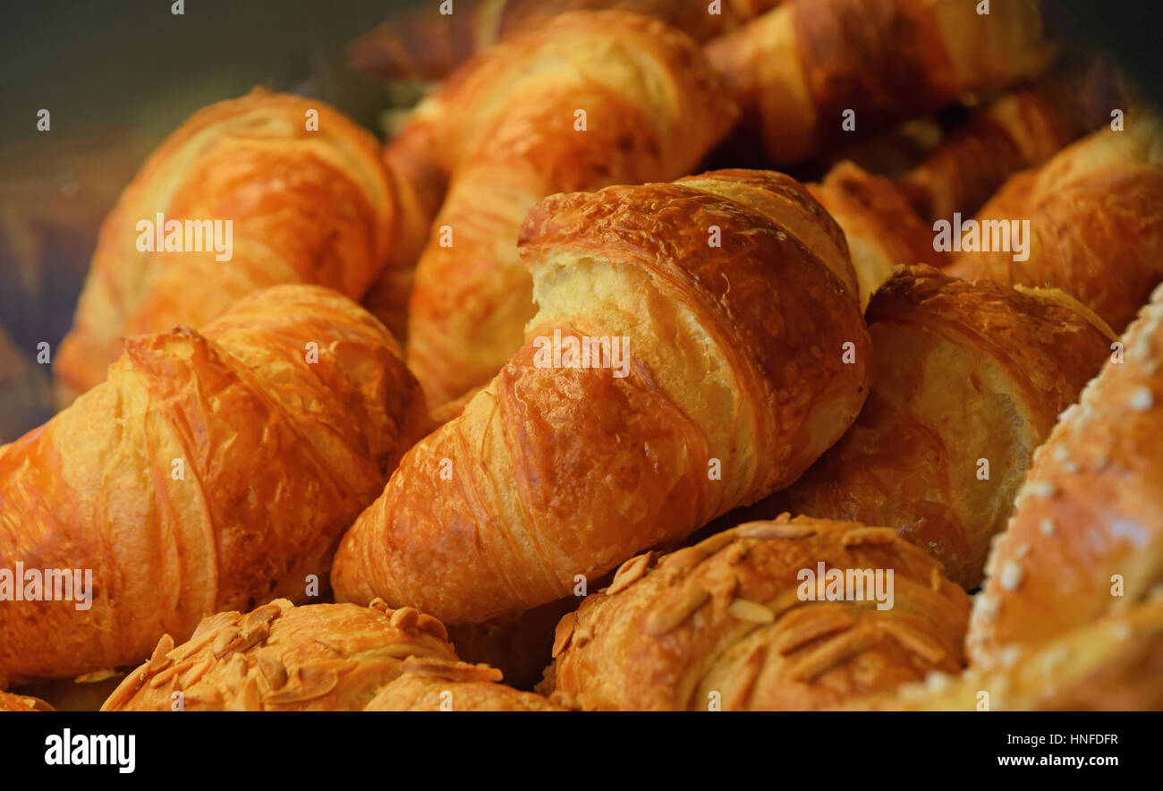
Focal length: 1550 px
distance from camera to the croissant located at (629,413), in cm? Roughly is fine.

33

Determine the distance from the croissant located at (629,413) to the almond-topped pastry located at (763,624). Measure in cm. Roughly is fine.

6

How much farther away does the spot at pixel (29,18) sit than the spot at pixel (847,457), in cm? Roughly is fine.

10

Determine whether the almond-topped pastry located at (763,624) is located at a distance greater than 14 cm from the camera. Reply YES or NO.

YES

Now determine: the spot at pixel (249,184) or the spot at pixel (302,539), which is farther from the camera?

spot at pixel (249,184)

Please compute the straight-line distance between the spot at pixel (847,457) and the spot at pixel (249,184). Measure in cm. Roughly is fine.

22

